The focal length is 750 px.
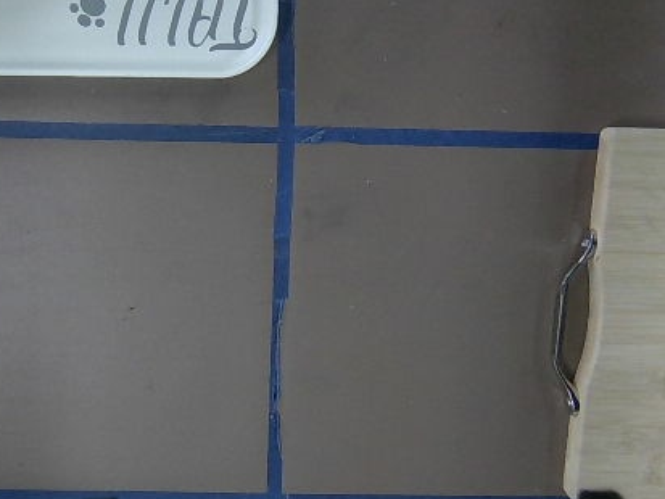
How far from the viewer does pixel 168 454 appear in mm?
480

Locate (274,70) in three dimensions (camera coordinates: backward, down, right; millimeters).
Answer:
(-437, -105, -34)

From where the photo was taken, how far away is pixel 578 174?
0.462 meters

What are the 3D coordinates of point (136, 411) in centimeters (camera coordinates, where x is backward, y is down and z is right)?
(-47.2, 10.3, -12.5)

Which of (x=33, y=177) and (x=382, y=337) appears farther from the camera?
(x=382, y=337)

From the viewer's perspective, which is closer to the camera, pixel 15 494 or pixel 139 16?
pixel 139 16

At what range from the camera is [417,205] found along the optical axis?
1.506 ft

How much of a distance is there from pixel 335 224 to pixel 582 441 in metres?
0.207

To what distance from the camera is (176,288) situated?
458 mm

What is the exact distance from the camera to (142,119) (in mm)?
436

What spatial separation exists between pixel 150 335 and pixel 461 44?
10.13 inches

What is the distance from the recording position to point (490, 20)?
1.445 feet

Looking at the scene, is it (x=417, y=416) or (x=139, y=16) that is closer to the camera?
(x=139, y=16)

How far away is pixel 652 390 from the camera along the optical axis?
0.476 meters

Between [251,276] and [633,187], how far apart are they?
232 millimetres

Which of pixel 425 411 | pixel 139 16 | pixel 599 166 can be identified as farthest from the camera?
pixel 425 411

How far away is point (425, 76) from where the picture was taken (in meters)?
0.444

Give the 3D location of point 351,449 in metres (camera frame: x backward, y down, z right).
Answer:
(-0.488, 0.130, 0.012)

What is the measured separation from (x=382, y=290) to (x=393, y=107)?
11.2 centimetres

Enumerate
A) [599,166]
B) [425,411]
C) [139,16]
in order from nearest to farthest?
[139,16]
[599,166]
[425,411]

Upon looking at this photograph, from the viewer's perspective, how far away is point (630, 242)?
1.494ft

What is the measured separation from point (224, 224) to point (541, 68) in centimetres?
21.0

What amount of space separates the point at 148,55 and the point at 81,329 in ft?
0.565
